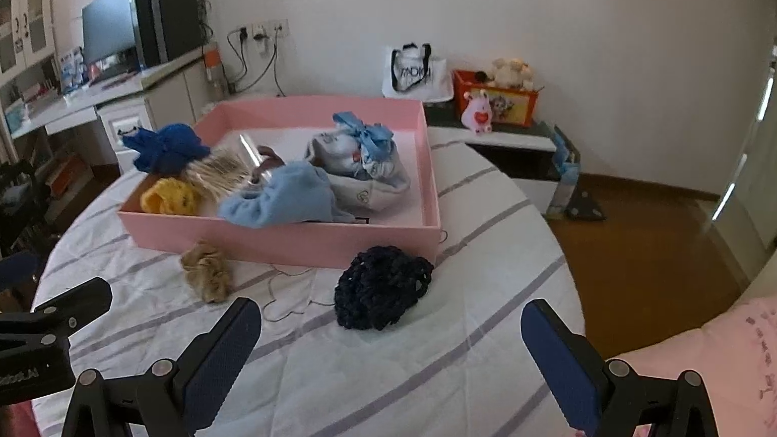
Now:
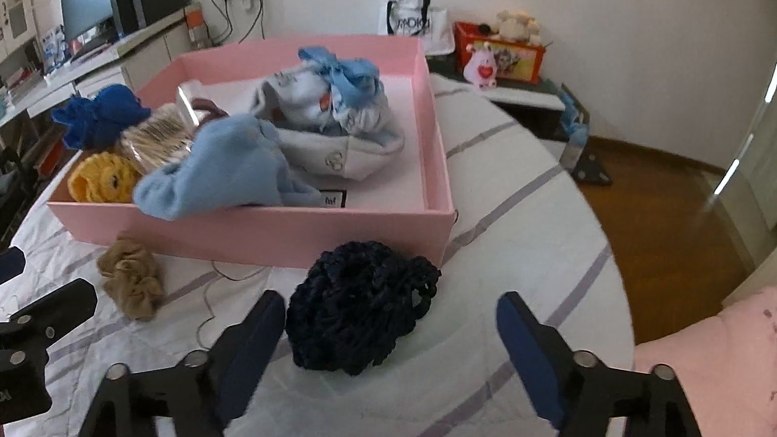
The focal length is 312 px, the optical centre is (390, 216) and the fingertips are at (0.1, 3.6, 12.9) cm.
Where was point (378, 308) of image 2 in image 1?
[394, 285]
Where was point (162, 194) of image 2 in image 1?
[250, 210]
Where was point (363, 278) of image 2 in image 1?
[386, 267]
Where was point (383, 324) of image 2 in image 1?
[397, 296]
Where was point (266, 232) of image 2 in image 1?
[318, 240]
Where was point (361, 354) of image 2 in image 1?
[383, 314]
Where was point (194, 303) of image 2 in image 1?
[260, 290]
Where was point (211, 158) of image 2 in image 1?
[289, 189]
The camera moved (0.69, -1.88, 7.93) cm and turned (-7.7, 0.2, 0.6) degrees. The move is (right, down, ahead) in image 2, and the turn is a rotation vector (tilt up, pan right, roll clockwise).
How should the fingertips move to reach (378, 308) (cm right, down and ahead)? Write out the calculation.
Same point in image 1: (394, 285)
Lens distortion: small
With the camera's turn undone = (394, 285) rotated by (7.7, -0.2, -0.6) degrees = (393, 242)
Disparity in y = 242 - 308 = -66 px
Pixels from centre = 242 - 216 = 26 px
Depth = (focal length * move down - pixels from centre * move ahead) / disparity = (312 * (-1.88) - 26 * 7.93) / (-66) = (-586.56 - 206.18) / (-66) = -792.74 / (-66) = 12.0 cm
Right of the camera: about -0.5 cm
Down from the camera: about 3.7 cm
Offset = (right, down, depth) - fingertips = (-0.5, 3.7, 12.0) - (0.1, 3.6, 12.9) = (-0.6, 0.1, -0.9) cm
Would closing now pinch that exact spot? yes
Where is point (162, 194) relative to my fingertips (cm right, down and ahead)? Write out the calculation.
Same point in image 1: (250, 210)
Lens distortion: too large to triangulate
Depth: about 11.1 cm
Right of the camera: about -10.1 cm
Down from the camera: about -1.0 cm
Offset = (right, down, depth) - fingertips = (-10.1, -1.0, 11.1) - (0.1, 3.6, 12.9) = (-10.2, -4.6, -1.8) cm
Would closing now pinch that exact spot? no
